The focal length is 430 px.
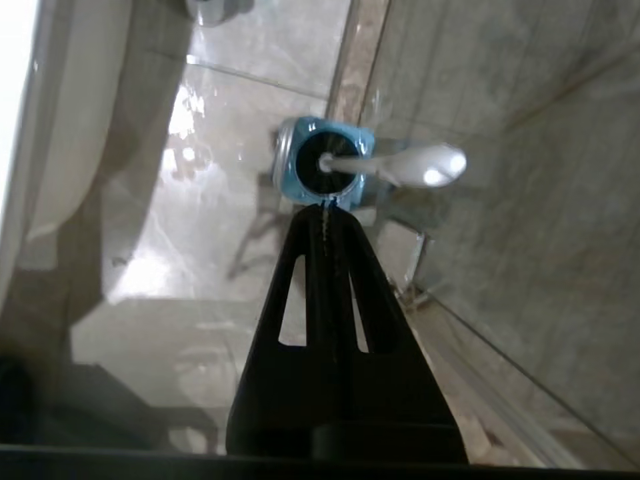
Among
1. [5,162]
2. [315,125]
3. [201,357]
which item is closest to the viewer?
[5,162]

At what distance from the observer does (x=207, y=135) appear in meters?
0.63

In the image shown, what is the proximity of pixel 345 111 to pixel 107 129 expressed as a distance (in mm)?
351

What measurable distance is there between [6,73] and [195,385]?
598mm

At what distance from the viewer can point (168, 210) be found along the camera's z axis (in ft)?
2.10

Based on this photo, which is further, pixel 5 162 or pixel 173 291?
pixel 173 291

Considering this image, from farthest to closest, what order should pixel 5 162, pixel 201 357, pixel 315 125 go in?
pixel 201 357 > pixel 315 125 > pixel 5 162

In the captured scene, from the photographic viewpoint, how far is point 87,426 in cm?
67.5

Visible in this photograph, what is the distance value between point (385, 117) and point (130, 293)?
48.3 cm

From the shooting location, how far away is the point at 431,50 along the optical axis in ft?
2.11

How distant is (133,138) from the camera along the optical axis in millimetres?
607

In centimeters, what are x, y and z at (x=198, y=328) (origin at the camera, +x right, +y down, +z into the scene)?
(-20.4, 14.6, 69.2)

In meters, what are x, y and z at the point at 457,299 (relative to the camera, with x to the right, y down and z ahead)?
(0.209, 0.092, 0.681)

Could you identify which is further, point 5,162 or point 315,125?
point 315,125

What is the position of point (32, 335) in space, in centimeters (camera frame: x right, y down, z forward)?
(-46.2, 15.4, 63.8)

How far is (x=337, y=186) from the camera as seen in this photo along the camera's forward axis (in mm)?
521

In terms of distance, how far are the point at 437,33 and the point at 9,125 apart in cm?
58.9

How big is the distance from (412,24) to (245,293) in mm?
480

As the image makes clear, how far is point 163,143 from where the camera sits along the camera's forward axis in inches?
24.28

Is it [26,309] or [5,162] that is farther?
[26,309]

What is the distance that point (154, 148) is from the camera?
616mm

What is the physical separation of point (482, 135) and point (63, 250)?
2.222 feet

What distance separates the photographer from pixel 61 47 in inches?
10.73
